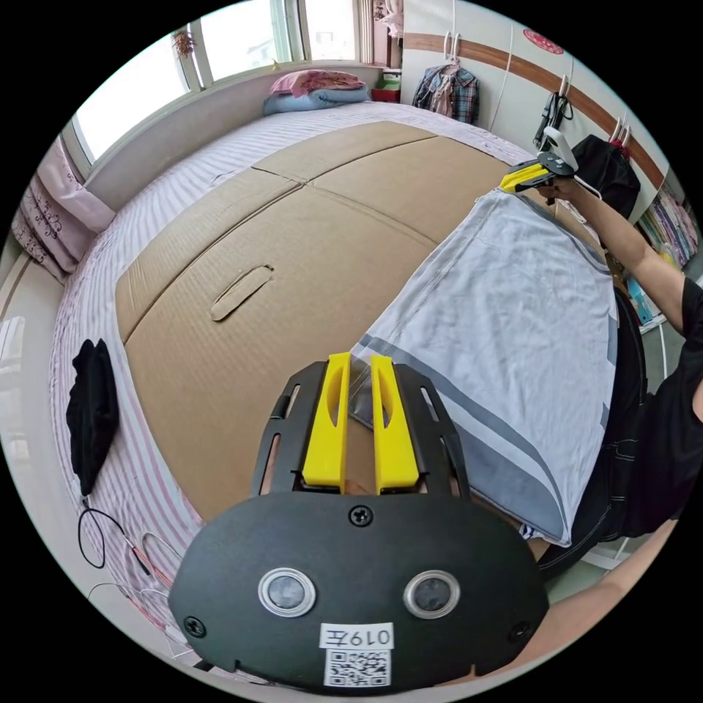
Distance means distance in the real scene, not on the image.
The distance separating the spot at pixel (326, 213) and the spot at pixel (367, 345) is roughly 29.6 centimetres.
From the camera's viewpoint, the farther of the spot at pixel (255, 355) and the spot at pixel (326, 213) is the spot at pixel (326, 213).
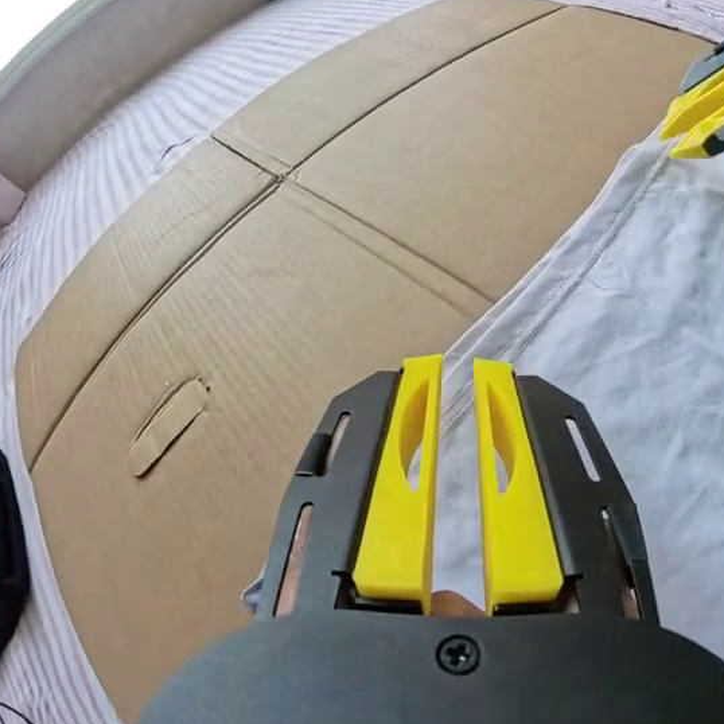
The distance separating the spot at pixel (133, 443) and the spot at pixel (341, 342) is roughly 25.9 centimetres.
From the camera's viewpoint, the farther of the spot at pixel (298, 408) and the spot at pixel (443, 551) is the spot at pixel (298, 408).
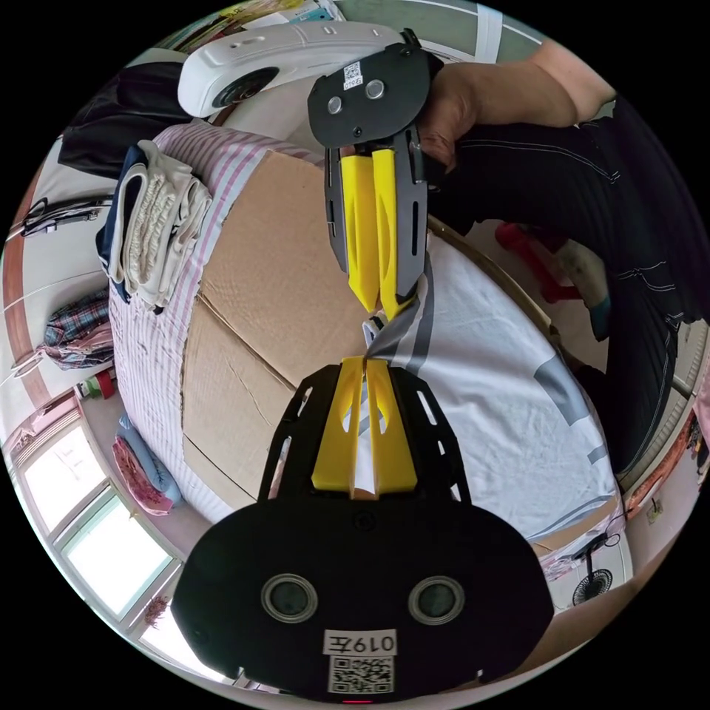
The distance separating the spot at pixel (496, 291) and the spot at pixel (487, 316) is roughly 3.2 centimetres.
From the camera's viewpoint, the farther of the spot at pixel (295, 236) and the spot at pixel (487, 316) is the spot at pixel (295, 236).
